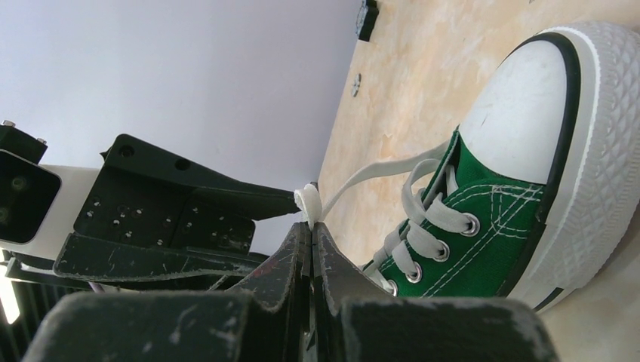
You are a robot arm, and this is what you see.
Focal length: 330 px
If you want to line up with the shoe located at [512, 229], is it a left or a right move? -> Right.
